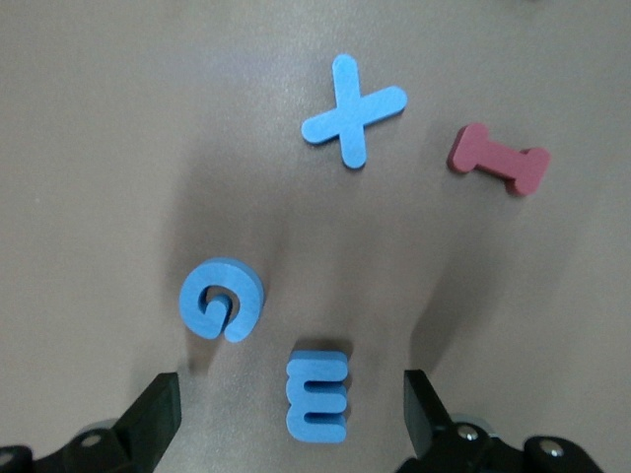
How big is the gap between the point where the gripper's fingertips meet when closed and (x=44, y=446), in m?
0.11

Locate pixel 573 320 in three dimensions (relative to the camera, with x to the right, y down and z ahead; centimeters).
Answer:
(10.0, 3.2, 14.7)

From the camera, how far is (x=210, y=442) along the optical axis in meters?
0.16

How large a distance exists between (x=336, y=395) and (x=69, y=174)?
0.438ft

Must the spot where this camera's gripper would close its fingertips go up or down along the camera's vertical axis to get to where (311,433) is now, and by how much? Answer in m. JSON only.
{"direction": "down", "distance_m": 0.018}

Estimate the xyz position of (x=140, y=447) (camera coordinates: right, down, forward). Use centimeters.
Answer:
(-5.4, 6.4, 11.6)

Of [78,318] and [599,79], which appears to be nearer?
[599,79]

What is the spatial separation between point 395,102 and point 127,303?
0.13 m

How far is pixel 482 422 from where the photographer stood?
15.5cm

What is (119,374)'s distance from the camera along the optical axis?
0.16 meters

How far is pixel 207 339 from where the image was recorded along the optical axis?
0.15 metres

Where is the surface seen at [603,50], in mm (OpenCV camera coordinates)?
(99, -65, 131)

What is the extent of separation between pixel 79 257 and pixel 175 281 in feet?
0.13

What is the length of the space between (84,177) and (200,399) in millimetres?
100

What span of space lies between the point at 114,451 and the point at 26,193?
10.6cm

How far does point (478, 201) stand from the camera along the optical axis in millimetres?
141

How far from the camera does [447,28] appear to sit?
132 mm

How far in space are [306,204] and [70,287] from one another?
0.330ft

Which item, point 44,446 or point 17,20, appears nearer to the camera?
point 17,20

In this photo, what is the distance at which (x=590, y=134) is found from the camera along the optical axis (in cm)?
13.6

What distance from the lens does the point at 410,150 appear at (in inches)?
5.48

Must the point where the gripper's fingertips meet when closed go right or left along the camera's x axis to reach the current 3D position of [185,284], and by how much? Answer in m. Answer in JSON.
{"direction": "left", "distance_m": 0.039}

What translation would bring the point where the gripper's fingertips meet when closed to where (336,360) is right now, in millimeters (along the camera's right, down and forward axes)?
(18, -13, -17)

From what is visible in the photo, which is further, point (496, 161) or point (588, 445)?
point (588, 445)

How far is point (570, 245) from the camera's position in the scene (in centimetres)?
14.3
